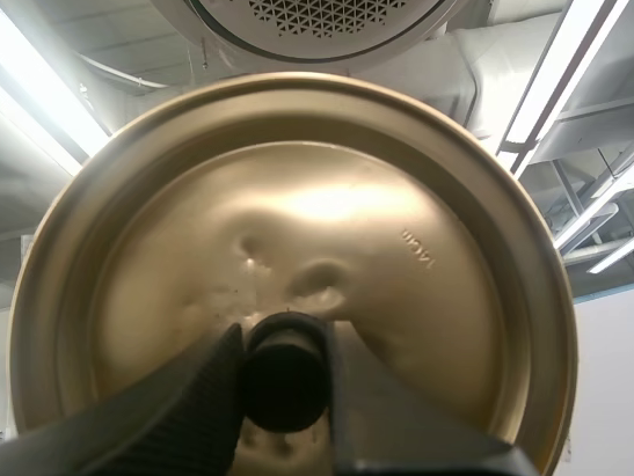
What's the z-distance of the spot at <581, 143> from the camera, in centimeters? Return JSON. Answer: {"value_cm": 265.8}
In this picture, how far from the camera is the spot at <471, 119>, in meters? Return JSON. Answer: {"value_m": 2.229}
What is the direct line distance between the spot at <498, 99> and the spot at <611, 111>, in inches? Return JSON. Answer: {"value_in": 32.5}
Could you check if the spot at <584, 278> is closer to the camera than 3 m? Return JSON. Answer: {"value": false}
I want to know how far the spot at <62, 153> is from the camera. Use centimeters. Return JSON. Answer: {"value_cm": 163.7}
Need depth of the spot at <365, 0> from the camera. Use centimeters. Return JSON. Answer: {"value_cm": 48.6}
